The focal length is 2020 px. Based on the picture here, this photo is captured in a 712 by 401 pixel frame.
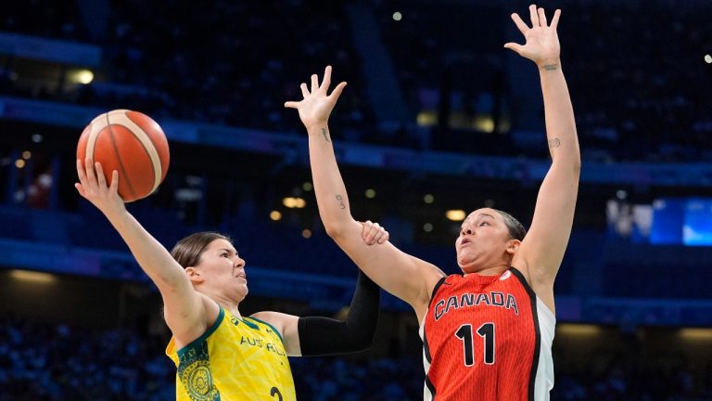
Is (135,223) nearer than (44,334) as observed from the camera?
Yes

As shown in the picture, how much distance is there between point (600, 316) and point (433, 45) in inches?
715

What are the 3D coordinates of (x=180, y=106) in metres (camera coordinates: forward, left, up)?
(52.59, 4.58, 2.45)

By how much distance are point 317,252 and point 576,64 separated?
1462 centimetres

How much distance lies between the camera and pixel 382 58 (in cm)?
6462

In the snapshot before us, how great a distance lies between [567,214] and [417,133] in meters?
49.2

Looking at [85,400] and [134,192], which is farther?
[85,400]

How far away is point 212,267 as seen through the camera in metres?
8.83

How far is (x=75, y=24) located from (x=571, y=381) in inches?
736

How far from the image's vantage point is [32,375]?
130ft

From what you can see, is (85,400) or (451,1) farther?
(451,1)

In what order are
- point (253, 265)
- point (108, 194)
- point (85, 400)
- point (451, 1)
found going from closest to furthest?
point (108, 194) < point (85, 400) < point (253, 265) < point (451, 1)

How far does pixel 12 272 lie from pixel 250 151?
6922 mm

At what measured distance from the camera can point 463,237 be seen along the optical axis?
861 cm

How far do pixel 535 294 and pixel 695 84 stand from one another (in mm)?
54759

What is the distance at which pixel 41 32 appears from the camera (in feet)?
183

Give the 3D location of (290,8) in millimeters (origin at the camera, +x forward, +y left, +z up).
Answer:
(65250, 2112, 6187)

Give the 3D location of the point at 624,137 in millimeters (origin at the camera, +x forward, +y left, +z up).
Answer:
(57750, -7677, 1790)

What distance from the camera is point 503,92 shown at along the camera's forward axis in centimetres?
6444

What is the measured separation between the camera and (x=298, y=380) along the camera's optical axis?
43.1m

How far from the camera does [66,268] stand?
47906mm

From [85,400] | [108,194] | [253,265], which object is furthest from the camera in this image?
[253,265]

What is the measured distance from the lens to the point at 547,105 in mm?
8391
